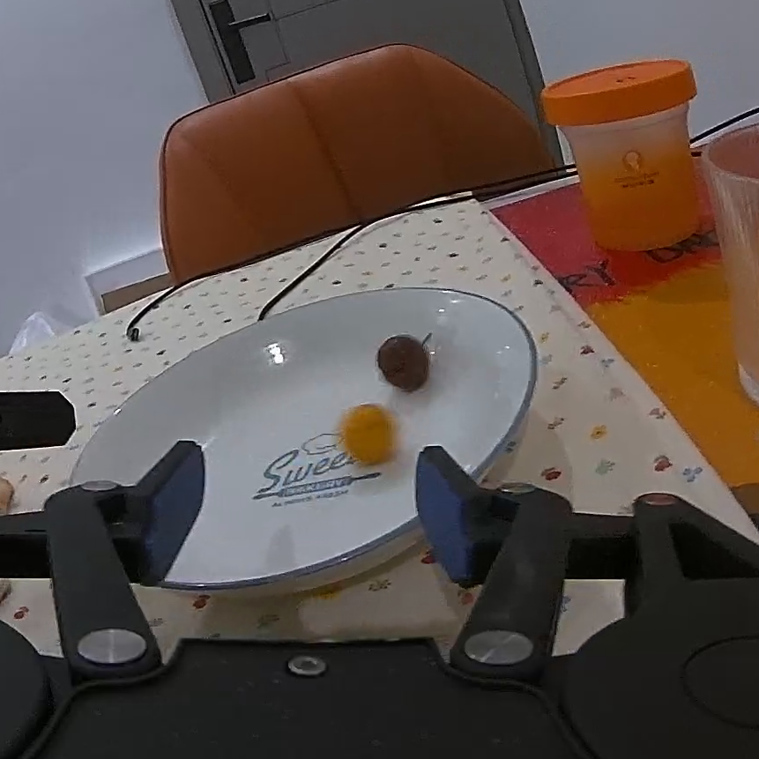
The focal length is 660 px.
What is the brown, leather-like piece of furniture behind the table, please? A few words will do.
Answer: A brown chair
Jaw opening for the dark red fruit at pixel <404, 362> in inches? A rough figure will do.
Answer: 1
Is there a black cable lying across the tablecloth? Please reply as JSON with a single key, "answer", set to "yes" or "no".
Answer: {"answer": "yes"}
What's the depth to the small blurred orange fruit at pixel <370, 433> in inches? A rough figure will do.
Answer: 11
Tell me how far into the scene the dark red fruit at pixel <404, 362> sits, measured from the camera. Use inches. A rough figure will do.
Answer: 12
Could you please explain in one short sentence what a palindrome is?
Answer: A palindrome is a word or phrase that reads the same forwards and backwards.
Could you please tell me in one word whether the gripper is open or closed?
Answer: Open
